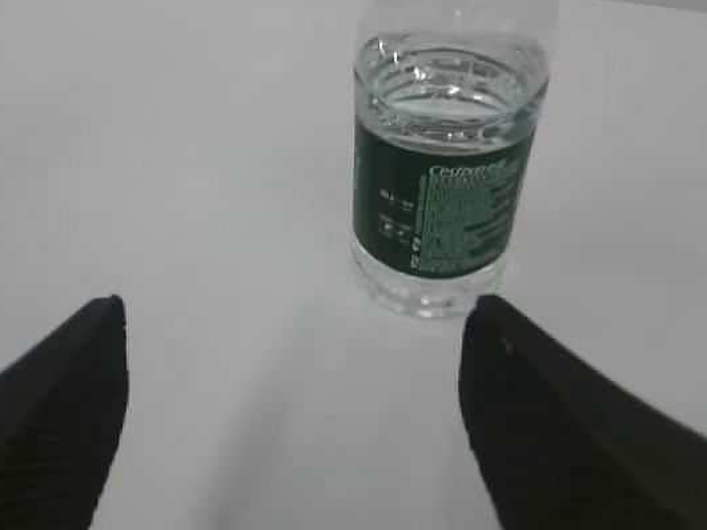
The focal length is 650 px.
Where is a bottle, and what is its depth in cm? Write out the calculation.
Position in the image: (469, 129)
Opposite edges: (354, 89), (539, 112)
Size in pixels = sqrt((539 - 354)^2 + (112 - 89)^2) = 186 px
True size: about 5.7 cm
Depth = focal length * true size / size in pixels = 650 * 5.7 / 186 = 19.9 cm
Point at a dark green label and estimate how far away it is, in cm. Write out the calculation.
Position in the image: (433, 213)
Opposite edges: (355, 196), (515, 209)
Size in pixels = sqrt((515 - 355)^2 + (209 - 196)^2) = 161 px
True size: about 5.4 cm
Depth = focal length * true size / size in pixels = 650 * 5.4 / 161 = 21.8 cm
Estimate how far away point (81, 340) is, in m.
0.097
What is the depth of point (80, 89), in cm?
38.4
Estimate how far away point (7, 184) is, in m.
0.320
